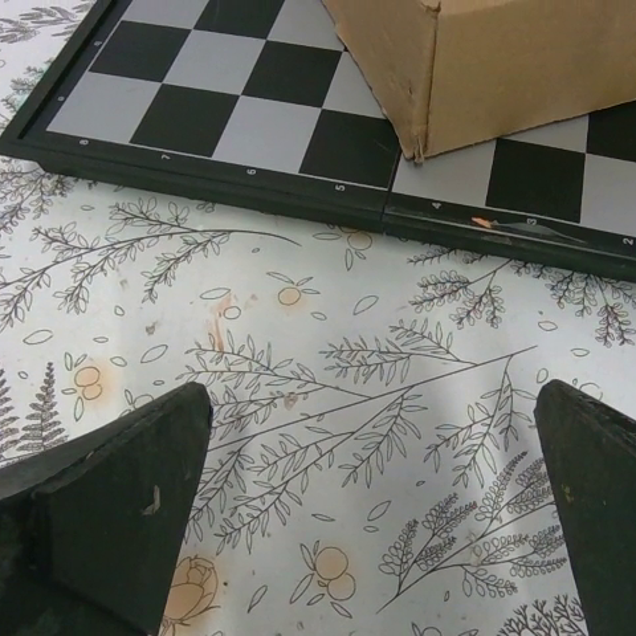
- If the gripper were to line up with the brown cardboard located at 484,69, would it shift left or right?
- right
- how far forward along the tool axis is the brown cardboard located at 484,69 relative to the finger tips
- about 107mm
